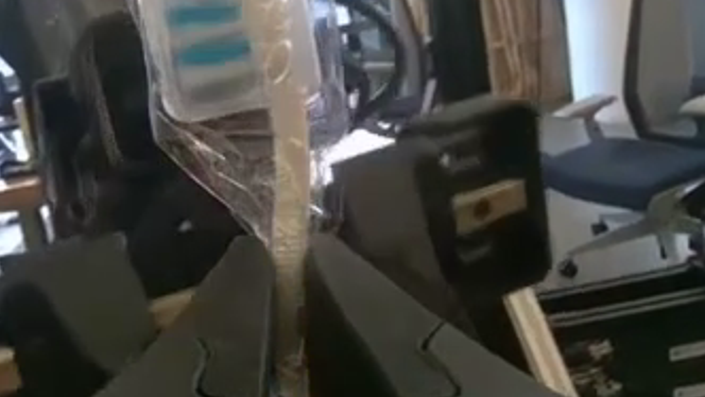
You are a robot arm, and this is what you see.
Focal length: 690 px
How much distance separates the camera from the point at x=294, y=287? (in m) 0.093
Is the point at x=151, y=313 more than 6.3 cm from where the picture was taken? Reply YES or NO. YES.
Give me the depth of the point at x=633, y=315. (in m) 0.685
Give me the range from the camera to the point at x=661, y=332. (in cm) 68.8
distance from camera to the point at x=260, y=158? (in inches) 4.6
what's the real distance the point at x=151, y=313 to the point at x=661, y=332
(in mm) 631
